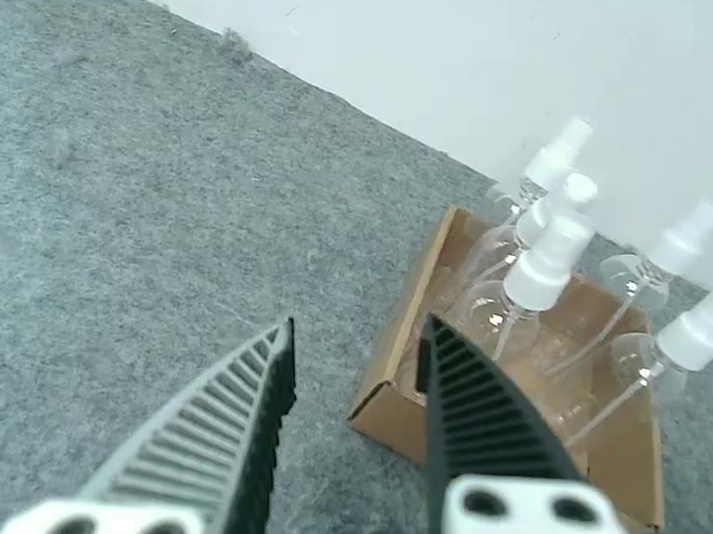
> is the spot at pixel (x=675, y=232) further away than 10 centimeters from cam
yes
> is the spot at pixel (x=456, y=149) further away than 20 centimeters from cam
yes
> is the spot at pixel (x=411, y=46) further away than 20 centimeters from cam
yes
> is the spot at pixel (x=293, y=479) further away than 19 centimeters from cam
yes
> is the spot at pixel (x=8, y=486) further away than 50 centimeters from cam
no
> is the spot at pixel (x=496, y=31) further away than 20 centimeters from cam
yes
